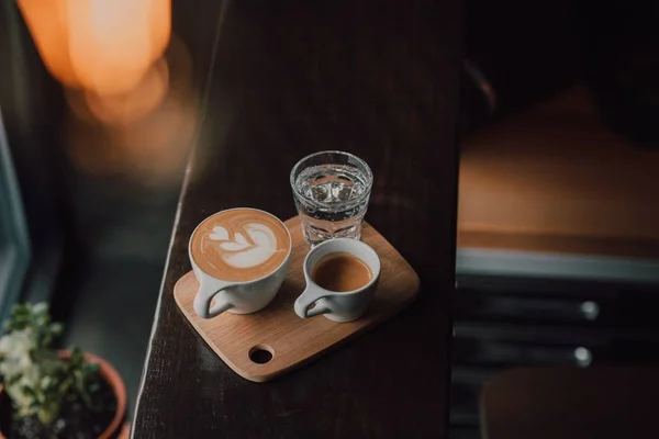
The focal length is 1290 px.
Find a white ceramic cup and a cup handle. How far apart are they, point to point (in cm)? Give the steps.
White ceramic cup: pixel (236, 289), depth ≈ 116.5 cm
Cup handle: pixel (208, 297), depth ≈ 115.3 cm
Offset across the image ≈ 2.6 cm
Depth offset = 116.5 − 115.3 = 1.2 cm
Distance = √(offset across the image² + depth offset²) = √(2.6² + 1.2²) = 2.9 cm
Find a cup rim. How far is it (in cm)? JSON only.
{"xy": [250, 280], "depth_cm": 116.7}
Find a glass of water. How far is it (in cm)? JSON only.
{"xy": [331, 194], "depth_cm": 132.0}
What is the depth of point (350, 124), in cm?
140.3
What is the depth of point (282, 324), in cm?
120.4
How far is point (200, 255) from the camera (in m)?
1.192
